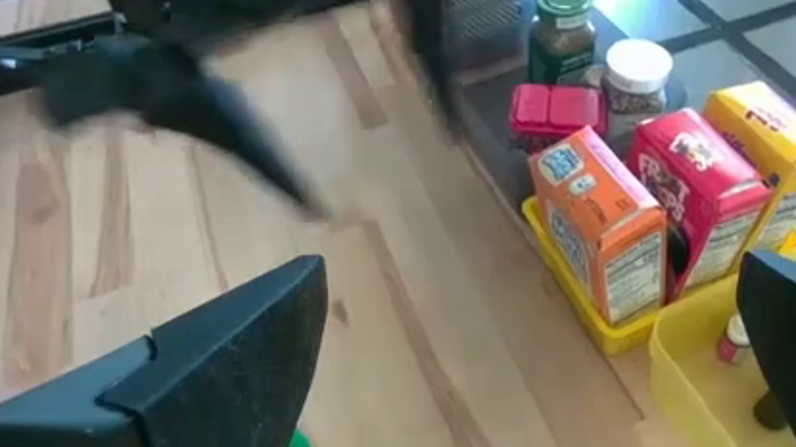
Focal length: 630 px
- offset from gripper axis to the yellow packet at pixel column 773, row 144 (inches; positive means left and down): (-5.8, 1.8)
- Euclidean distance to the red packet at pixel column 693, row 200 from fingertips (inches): 9.9
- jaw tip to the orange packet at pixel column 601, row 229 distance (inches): 7.9
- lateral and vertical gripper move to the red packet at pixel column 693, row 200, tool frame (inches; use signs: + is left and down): (-4.0, 2.9)
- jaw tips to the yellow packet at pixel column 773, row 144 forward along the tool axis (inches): 9.2
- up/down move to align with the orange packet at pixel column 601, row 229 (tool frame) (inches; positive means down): 2.9
